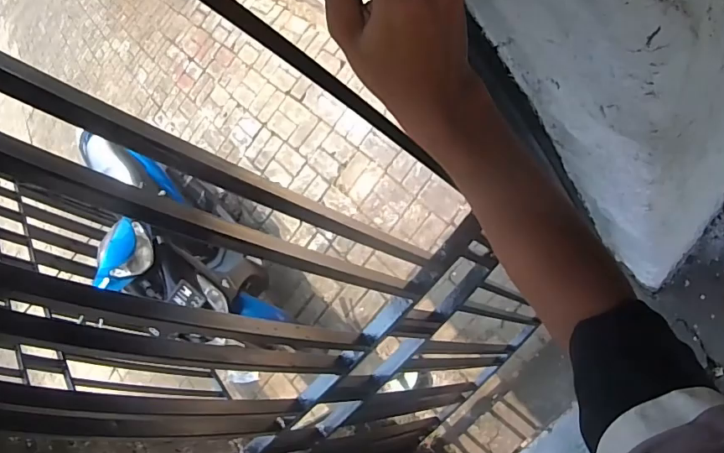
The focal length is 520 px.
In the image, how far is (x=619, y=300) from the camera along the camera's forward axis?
34.5 cm

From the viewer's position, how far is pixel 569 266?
336 millimetres

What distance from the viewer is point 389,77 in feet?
0.885

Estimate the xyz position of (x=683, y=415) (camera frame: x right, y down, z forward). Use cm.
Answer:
(17.6, 10.8, 22.9)

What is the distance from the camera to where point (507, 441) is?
6.261 feet

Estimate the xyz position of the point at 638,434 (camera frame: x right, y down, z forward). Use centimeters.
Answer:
(15.4, 11.9, 24.2)

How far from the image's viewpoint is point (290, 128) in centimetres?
285.9

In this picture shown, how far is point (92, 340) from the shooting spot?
6.183 ft

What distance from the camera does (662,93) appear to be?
370 mm

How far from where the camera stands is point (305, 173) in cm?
272.7

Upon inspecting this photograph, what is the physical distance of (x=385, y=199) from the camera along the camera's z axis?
2467 mm
